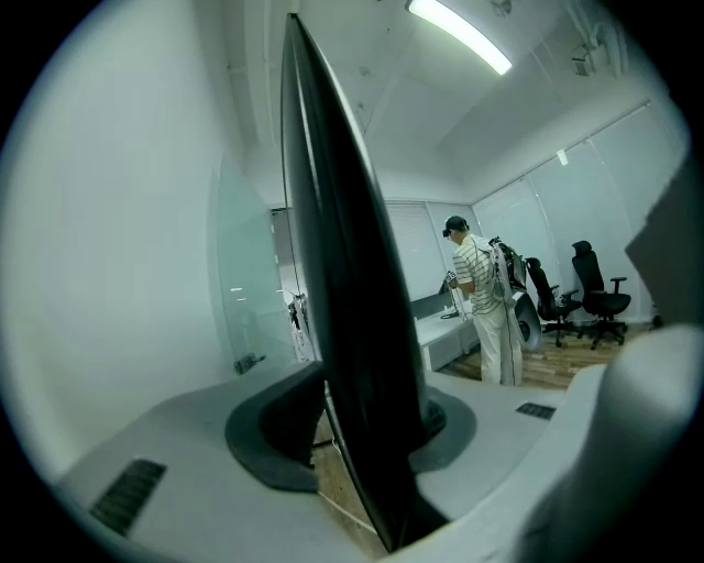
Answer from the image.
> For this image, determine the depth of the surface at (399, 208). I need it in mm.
roughly 2022 millimeters
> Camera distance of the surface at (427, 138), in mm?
roughly 2150 millimeters
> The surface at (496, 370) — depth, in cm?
roughly 94.2 centimeters
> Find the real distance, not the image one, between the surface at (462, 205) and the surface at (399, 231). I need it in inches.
roughly 58.3 inches
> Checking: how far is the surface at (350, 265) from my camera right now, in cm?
roughly 5.9 centimeters
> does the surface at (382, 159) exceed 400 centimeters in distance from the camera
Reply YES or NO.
NO
